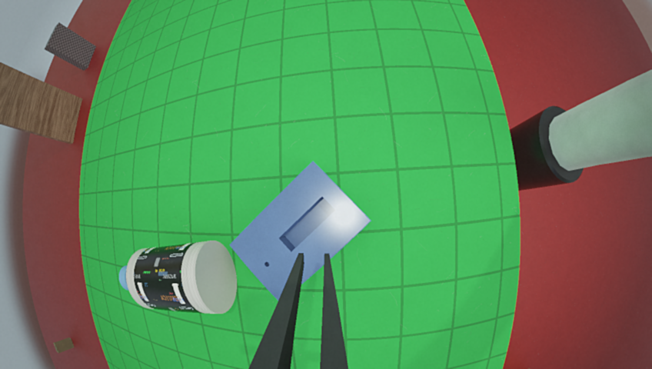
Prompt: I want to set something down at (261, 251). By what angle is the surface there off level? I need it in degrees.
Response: 0 degrees.

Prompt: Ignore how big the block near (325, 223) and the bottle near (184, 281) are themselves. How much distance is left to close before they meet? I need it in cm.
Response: 1.3cm.

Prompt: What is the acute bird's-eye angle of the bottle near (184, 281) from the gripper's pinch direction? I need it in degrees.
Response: 11 degrees.

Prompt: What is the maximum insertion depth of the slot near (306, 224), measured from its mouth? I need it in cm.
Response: 1.8cm.

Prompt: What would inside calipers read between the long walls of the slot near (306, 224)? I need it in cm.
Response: 1.6cm.

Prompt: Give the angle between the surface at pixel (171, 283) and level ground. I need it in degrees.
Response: 5 degrees.

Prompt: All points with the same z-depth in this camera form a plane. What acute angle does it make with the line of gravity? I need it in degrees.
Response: 81 degrees.

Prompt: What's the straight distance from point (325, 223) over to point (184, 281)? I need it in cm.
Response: 12.5cm.

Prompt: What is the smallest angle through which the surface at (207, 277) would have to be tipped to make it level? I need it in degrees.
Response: 90 degrees.

